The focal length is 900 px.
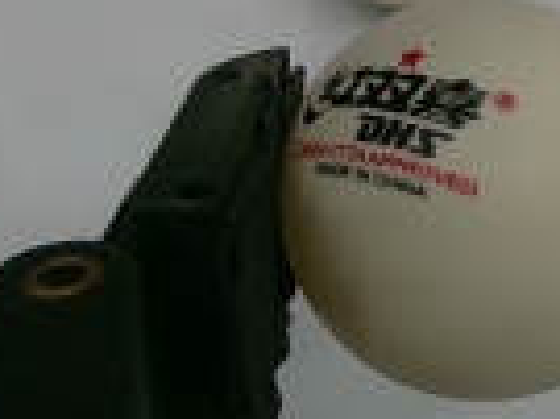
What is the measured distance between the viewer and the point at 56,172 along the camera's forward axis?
230 mm

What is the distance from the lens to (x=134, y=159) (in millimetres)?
229

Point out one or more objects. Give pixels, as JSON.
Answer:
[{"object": "printed ball", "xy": [474, 201]}]

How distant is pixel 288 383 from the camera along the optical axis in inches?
8.22

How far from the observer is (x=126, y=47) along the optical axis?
239 millimetres

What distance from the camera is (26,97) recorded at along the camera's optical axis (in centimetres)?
23.8

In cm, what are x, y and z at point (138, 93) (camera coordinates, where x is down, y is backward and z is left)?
(-3.0, -23.4, 3.5)

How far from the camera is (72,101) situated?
0.236 meters

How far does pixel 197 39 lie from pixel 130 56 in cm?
1.8

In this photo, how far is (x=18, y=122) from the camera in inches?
9.28

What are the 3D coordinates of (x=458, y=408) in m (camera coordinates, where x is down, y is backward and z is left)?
(0.044, -0.203, -0.040)

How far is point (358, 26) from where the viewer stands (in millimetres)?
233
